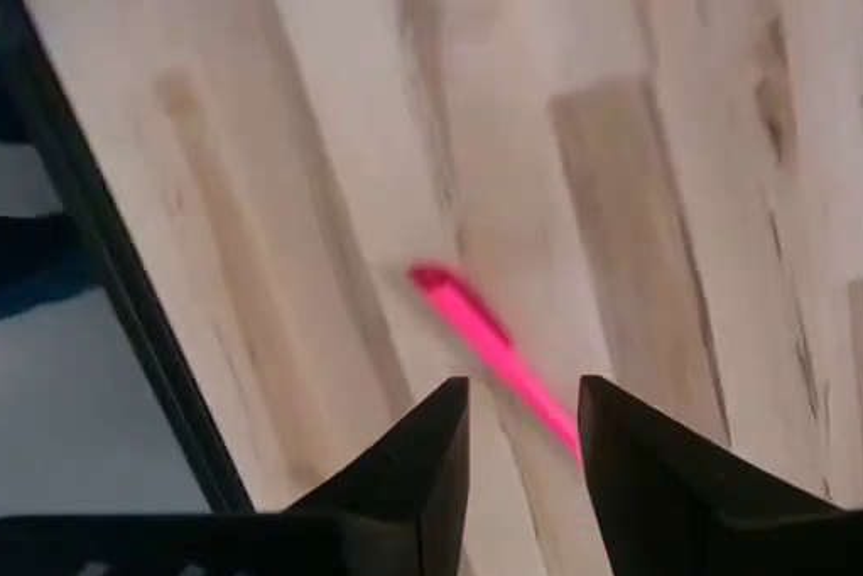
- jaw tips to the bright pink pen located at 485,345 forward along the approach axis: 11.5 cm.
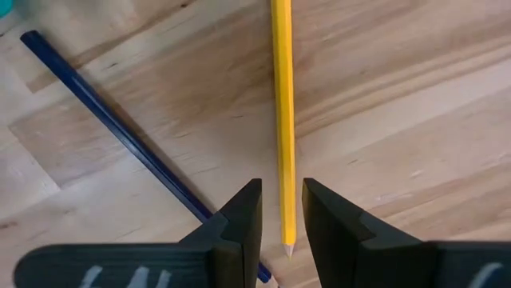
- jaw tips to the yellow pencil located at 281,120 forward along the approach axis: 1.7 cm.
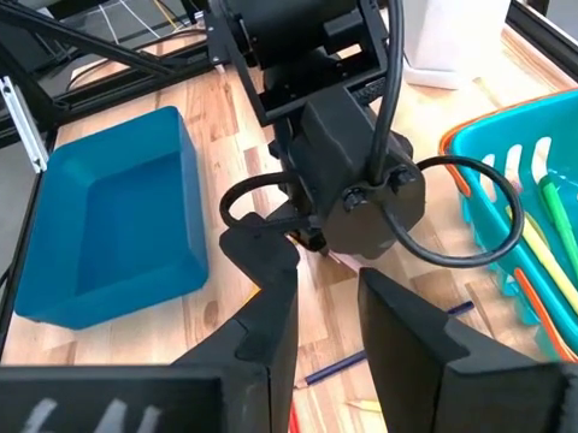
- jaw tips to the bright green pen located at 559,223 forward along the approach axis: 23.9 cm.
